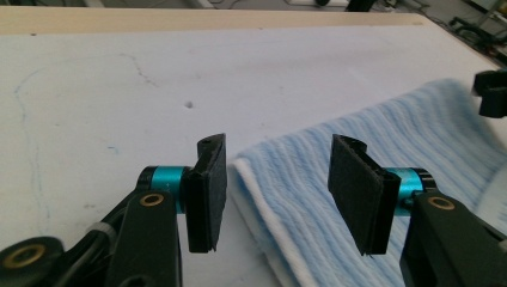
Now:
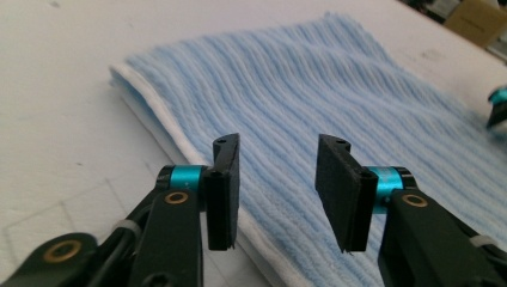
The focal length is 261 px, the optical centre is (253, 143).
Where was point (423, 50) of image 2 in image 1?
out of view
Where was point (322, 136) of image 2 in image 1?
on the gripper
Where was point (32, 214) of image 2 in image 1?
out of view
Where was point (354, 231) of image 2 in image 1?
on the gripper
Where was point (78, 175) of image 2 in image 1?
out of view
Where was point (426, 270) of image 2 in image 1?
on the gripper
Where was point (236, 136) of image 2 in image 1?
on the gripper
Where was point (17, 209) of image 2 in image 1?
out of view
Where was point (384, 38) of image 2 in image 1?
out of view
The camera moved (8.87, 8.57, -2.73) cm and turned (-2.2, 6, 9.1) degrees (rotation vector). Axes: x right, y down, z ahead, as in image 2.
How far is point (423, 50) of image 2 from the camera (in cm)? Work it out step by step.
Same point in image 1: out of view, so can't triangulate
Depth ≈ 35.6 cm
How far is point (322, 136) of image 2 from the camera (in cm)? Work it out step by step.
Same point in image 1: it moves with the camera, so can't triangulate
Depth ≈ 10.0 cm
